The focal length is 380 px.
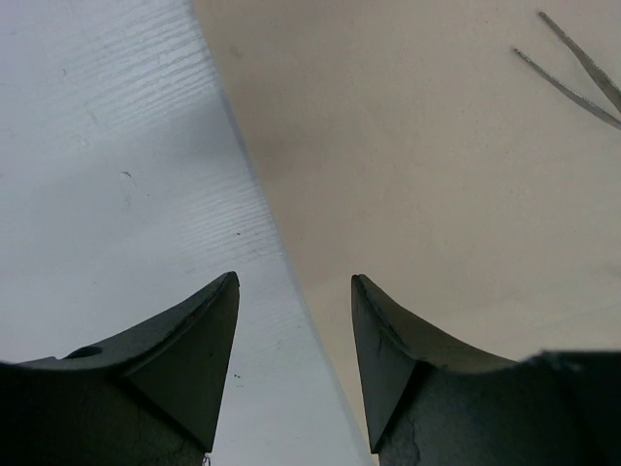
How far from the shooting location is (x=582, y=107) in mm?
225

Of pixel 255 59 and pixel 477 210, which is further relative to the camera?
pixel 477 210

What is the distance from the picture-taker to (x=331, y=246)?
0.793ft

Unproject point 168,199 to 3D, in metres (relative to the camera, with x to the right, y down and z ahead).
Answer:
(-0.079, -0.021, 0.214)

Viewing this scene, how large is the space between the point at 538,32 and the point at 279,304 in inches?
8.55

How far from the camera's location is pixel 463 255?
0.260m

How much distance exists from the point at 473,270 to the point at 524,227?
0.044 m

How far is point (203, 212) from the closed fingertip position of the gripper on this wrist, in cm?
9.5

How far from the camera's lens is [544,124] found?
0.227 metres

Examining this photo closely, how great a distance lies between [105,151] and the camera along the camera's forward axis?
197mm

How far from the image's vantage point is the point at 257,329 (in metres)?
0.263

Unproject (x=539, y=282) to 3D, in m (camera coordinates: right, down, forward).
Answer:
(0.171, 0.034, 0.280)

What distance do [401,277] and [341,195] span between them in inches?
2.96

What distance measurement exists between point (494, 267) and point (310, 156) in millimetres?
156

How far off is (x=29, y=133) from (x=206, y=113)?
0.088m

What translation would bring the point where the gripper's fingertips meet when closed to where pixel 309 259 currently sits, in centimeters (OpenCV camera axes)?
(0.5, -0.3, 9.4)

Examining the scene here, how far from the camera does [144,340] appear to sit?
3.23 inches

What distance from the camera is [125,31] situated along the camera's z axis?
0.577ft

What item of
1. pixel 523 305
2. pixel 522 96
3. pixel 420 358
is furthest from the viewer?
pixel 523 305

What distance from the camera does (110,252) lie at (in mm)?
222

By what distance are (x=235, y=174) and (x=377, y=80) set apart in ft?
0.302

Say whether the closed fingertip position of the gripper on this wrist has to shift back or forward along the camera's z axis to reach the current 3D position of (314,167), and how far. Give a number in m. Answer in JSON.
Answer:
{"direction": "forward", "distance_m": 0.069}

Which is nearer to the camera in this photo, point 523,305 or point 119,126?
point 119,126

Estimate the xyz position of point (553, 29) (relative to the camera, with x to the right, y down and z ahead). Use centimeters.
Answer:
(13.2, -11.2, 20.3)

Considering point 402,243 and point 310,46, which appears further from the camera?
point 402,243

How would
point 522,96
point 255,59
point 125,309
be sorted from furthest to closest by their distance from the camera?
1. point 125,309
2. point 522,96
3. point 255,59

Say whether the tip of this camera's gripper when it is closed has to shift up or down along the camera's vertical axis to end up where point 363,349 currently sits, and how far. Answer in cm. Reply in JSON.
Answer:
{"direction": "down", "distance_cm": 1.8}
